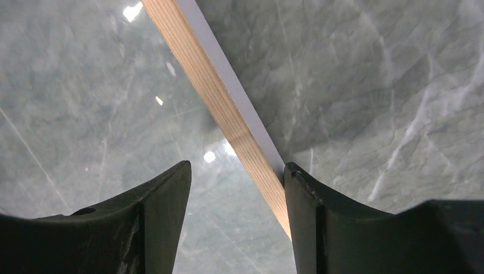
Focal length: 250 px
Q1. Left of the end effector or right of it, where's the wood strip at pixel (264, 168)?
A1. right

